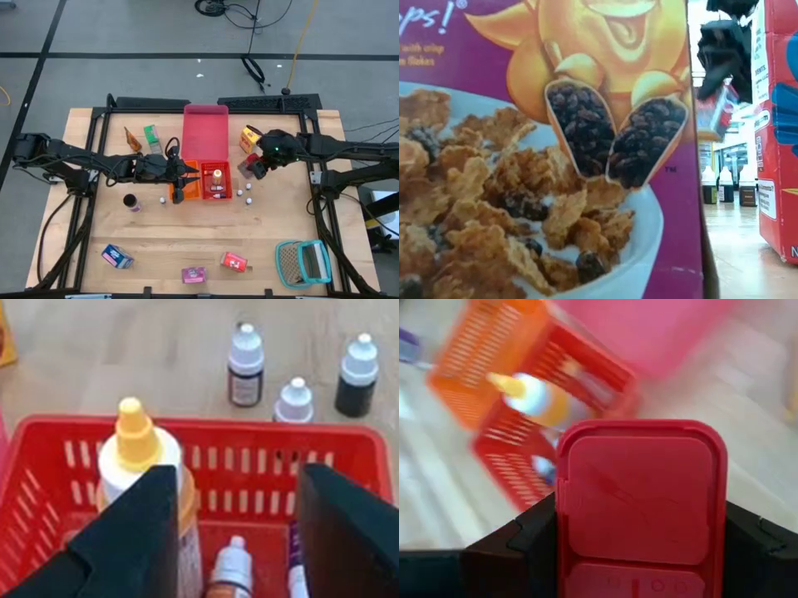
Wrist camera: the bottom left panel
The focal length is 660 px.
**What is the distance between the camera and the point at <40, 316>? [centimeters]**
41 cm

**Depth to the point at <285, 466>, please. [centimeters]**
29 cm

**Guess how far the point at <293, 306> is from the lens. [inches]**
16 in

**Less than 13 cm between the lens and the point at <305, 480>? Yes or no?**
Yes

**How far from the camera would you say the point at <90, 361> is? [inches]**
15 in

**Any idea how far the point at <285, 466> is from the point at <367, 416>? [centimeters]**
9 cm

